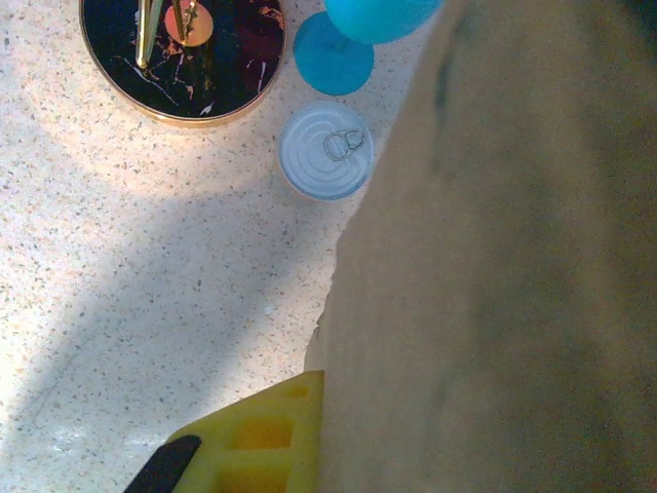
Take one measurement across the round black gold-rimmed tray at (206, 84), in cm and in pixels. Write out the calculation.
Physical size ≈ 14.1 cm
Opposite edges: (95, 63), (281, 63)
Apparent size = 281 - 95 = 186 px
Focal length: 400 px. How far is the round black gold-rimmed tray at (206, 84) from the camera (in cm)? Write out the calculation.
Depth = focal length · physical size / apparent size = 400 · 14.1 / 186 = 30.3 cm
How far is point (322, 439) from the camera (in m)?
0.06
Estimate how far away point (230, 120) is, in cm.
33.7
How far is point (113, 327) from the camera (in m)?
0.33
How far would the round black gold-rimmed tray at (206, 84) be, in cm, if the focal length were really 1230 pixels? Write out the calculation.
Depth = focal length · physical size / apparent size = 1230 · 14.1 / 186 = 93.2 cm
